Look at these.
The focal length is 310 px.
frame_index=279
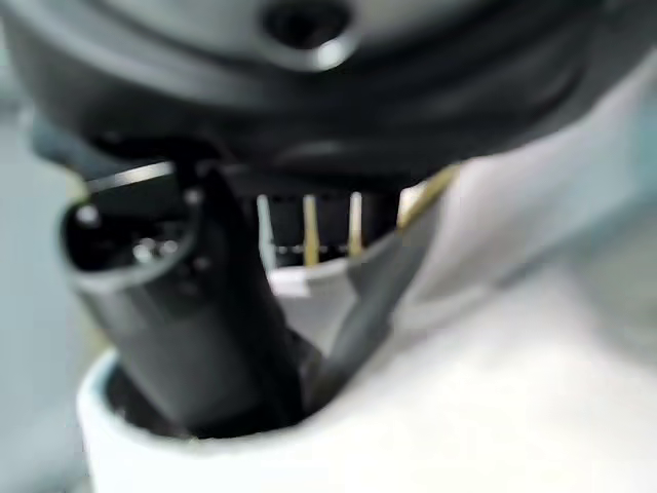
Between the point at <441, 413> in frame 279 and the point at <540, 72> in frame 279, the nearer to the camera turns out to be the point at <540, 72> in frame 279.
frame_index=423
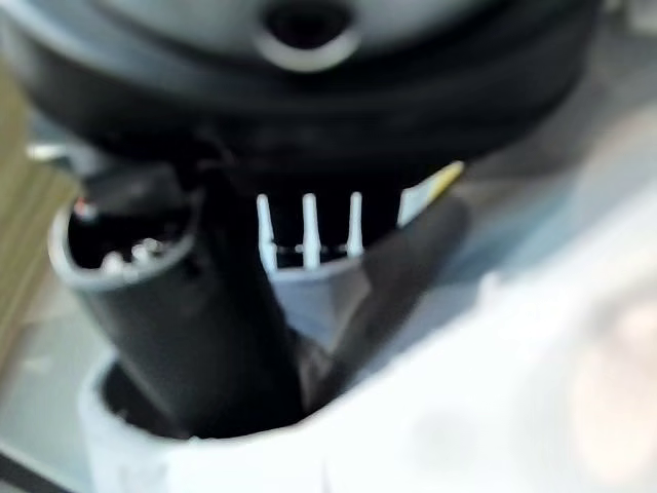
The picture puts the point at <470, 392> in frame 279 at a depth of 3.0 inches.
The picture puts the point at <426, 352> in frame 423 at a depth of 3.1 inches.
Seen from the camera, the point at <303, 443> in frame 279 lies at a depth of 2.8 inches.
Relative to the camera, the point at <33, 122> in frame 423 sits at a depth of 2.1 inches.
